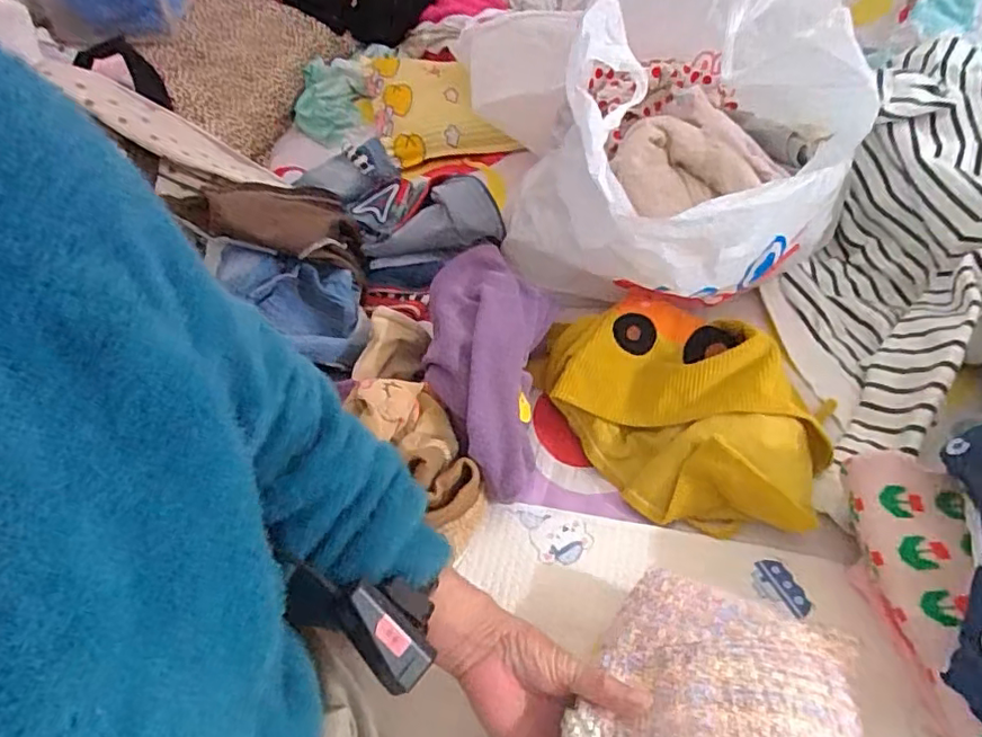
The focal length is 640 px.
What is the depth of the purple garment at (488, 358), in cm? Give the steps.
Endpoints: (513, 270), (487, 491)
Physical span ≈ 20.7 cm
Span in pixels = √((513 - 487)² + (491 - 270)²) = 223 px
Distance = focal length · physical span / span in pixels = 640 · 20.7 / 223 = 59.4 cm
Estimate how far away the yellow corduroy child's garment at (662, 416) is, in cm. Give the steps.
Endpoints: (554, 405), (832, 405)
Physical span ≈ 25.9 cm
Span in pixels = 832 - 554 = 278 px
Distance = focal length · physical span / span in pixels = 640 · 25.9 / 278 = 59.6 cm
